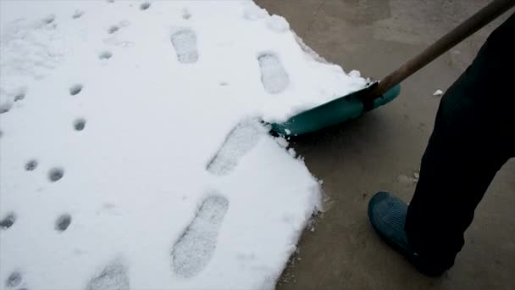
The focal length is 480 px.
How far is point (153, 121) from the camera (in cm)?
154.2
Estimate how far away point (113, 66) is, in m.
1.699
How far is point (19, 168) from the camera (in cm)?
147.1
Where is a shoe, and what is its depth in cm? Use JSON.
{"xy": [395, 231], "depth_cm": 129.1}
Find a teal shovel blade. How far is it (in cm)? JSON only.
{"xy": [332, 112], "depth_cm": 140.2}
